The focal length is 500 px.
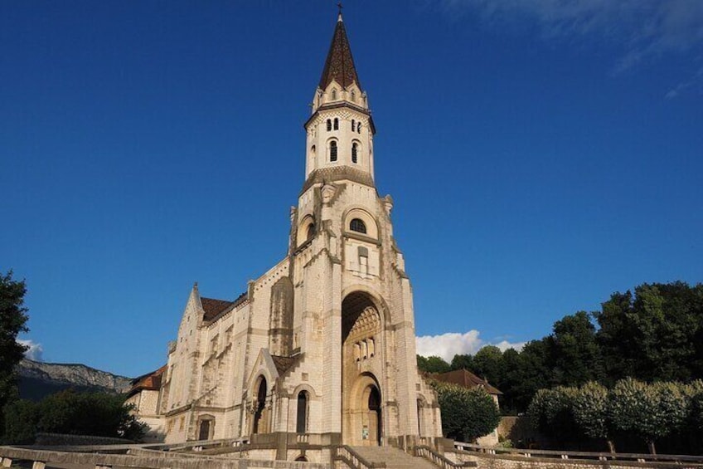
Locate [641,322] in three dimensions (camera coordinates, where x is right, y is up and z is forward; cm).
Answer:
(2740, -831, 4684)

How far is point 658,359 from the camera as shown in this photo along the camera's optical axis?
1775 inches

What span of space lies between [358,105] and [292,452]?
28.4m

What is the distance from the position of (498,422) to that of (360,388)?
686 inches

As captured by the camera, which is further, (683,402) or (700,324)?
(700,324)

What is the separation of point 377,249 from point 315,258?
18.1 ft

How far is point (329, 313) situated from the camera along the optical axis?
31734 millimetres

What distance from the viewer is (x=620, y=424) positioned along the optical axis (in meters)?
36.0

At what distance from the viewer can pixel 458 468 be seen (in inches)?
989

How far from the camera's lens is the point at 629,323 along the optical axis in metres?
48.4

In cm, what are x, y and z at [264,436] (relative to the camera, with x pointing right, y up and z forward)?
(-490, -1139, 2802)

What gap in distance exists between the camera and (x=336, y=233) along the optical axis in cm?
3531

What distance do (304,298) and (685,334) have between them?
3510 cm

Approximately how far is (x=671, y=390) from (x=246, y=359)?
98.0 ft

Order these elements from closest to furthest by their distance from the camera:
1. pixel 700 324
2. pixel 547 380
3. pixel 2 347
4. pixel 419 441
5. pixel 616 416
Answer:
pixel 2 347
pixel 419 441
pixel 616 416
pixel 700 324
pixel 547 380

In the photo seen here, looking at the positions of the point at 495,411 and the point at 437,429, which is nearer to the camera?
the point at 437,429

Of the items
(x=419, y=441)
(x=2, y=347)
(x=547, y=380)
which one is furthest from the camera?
(x=547, y=380)

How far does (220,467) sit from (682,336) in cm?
4812

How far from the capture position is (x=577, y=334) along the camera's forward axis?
2131 inches

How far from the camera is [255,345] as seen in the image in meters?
34.1

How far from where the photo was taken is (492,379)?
2692 inches

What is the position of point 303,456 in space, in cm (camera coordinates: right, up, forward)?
(-267, -1242, 2780)
